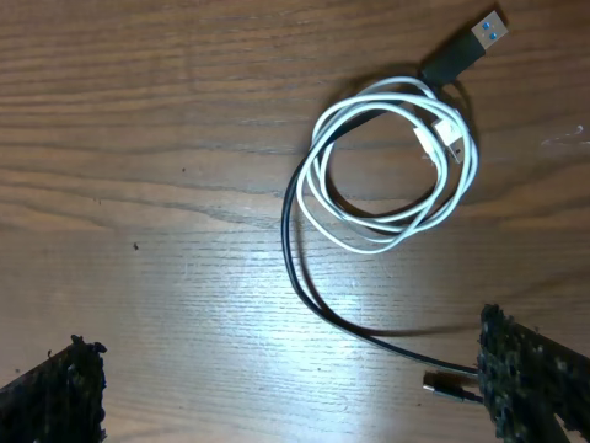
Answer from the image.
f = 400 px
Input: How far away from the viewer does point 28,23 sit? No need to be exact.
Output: 22 cm
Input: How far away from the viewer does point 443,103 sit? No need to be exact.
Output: 20 cm
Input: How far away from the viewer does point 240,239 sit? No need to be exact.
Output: 25 cm
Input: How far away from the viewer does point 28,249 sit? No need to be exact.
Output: 28 cm
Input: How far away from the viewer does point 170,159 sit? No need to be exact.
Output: 24 cm
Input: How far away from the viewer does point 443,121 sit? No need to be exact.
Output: 20 cm
